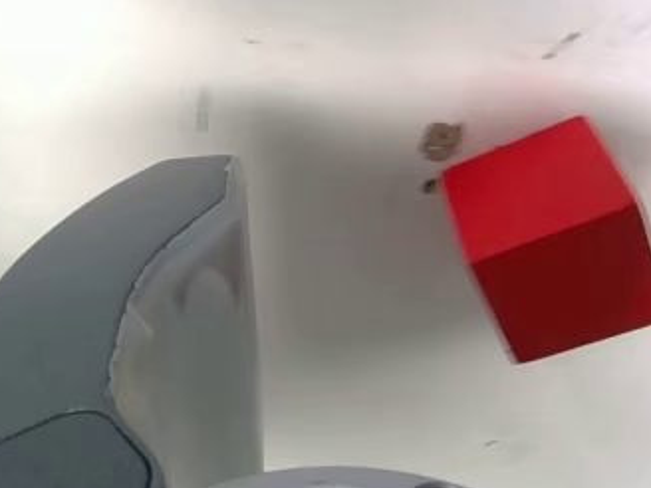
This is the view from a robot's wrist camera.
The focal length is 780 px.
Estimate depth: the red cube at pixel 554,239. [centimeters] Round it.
~19 cm
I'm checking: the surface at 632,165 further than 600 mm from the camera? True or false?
false
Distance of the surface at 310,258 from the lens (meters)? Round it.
~0.23 m
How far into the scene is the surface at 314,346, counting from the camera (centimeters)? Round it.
~26 cm
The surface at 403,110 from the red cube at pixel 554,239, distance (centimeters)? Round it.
~5 cm
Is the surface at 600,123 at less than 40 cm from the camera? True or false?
true
